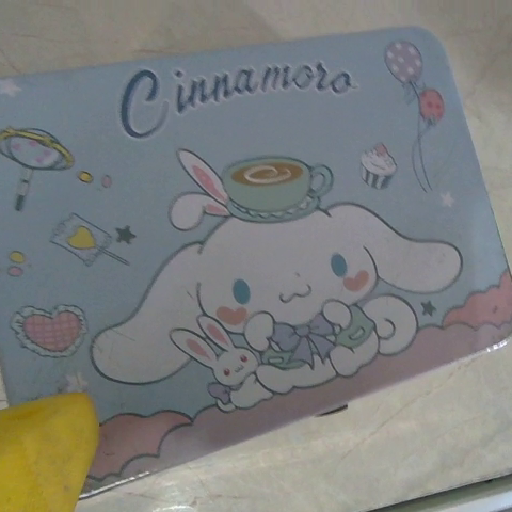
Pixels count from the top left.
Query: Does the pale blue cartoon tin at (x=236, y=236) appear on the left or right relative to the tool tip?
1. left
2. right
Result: 1.
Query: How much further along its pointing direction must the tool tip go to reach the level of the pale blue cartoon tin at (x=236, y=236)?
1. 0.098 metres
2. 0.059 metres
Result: 2.
